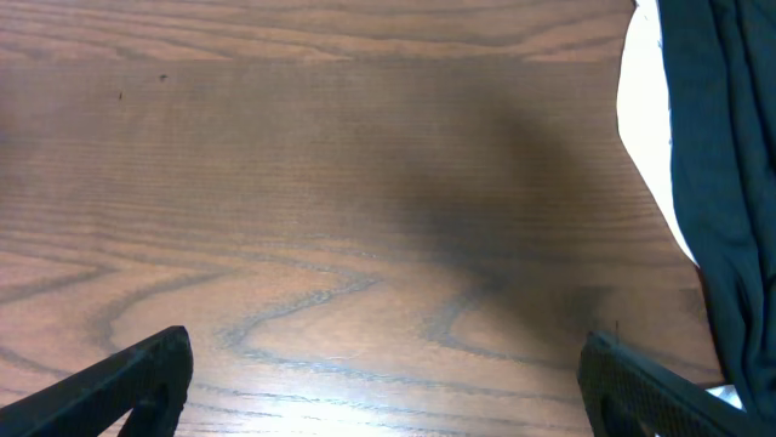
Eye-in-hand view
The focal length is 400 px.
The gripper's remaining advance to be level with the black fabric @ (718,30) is 26 centimeters.
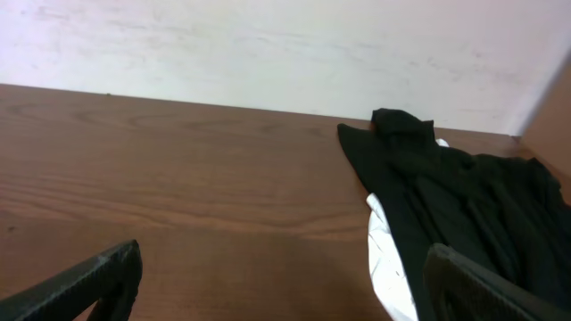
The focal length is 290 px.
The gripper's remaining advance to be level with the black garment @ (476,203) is 22 centimeters.
